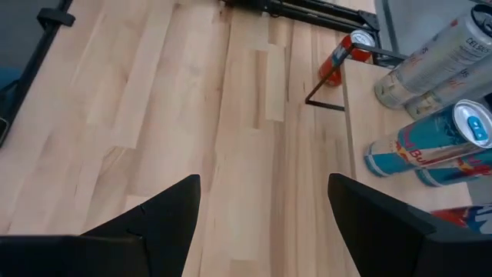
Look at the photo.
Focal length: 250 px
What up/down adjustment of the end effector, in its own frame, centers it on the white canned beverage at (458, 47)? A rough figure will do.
6 centimetres up
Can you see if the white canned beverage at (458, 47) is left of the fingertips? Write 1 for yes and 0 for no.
0
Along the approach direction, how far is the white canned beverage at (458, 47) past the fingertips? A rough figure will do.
~22 centimetres
